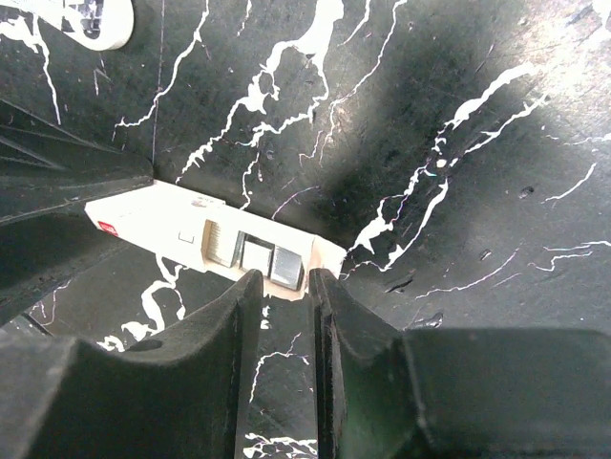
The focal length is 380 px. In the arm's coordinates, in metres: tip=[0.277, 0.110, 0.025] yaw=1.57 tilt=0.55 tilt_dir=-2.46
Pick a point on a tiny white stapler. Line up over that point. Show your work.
Tiny white stapler: pixel (95, 21)
Spot straight below the gripper: (286, 274)
Gap right in the image ≈ -0.073 m
Gap up in the image ≈ 0.089 m
Image right, in the arm's axes = (cos(yaw), sin(yaw)) = (cos(1.57), sin(1.57)) = (0.001, 1.000)
Image up, in the arm's axes = (-sin(yaw), cos(yaw)) = (-1.000, 0.001)
Move = gap right × image right + gap up × image up = -0.073 × (0.001, 1.000) + 0.089 × (-1.000, 0.001) = (-0.089, -0.073) m
Target = tip + move = (0.277, 0.110) + (-0.089, -0.073) = (0.188, 0.037) m
Distance to move = √((-0.089)² + (-0.073)²) = 0.115 m
Already lined up (within 0.02 m)? 0.115 ≥ 0.02, so no
